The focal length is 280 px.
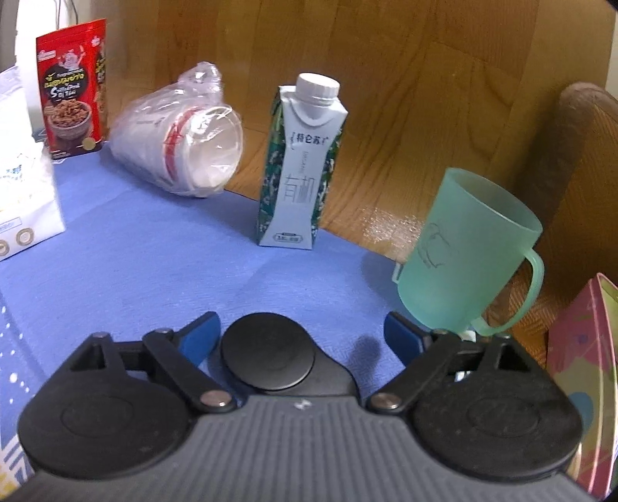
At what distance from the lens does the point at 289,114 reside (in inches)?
6.55

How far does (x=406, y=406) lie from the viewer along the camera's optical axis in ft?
0.181

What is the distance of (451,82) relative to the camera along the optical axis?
192mm

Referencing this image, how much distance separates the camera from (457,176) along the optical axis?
0.178 m

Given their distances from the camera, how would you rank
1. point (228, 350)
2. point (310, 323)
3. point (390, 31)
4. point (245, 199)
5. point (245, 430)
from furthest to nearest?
point (245, 199) > point (390, 31) > point (310, 323) > point (228, 350) > point (245, 430)

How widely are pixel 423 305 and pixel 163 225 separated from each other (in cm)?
20.6

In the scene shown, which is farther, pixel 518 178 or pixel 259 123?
pixel 259 123

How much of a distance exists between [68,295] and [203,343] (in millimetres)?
112

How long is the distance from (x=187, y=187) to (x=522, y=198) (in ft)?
0.973

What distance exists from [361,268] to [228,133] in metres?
0.174

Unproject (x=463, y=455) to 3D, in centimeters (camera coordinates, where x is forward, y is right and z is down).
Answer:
(3.5, 2.9, 3.8)

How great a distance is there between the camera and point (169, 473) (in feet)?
0.109

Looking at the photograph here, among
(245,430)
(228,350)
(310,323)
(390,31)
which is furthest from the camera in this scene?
(390,31)

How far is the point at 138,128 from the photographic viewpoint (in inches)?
9.44

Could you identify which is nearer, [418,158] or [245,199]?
[418,158]

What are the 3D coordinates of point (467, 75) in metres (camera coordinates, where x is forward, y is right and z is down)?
(0.181, 0.142, -0.145)

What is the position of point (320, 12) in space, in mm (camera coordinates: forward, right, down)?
(203, 18, -221)

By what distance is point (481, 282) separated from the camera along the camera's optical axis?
156 millimetres

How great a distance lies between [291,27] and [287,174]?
170 mm

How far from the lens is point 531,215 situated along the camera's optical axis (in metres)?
0.151

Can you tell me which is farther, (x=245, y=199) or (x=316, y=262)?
(x=245, y=199)

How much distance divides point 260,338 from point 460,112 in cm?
23.6

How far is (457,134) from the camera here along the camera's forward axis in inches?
8.42
